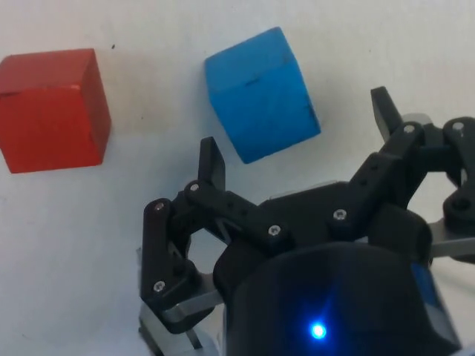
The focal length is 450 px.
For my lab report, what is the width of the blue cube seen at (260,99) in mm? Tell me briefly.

Around 48 mm, I'd say.

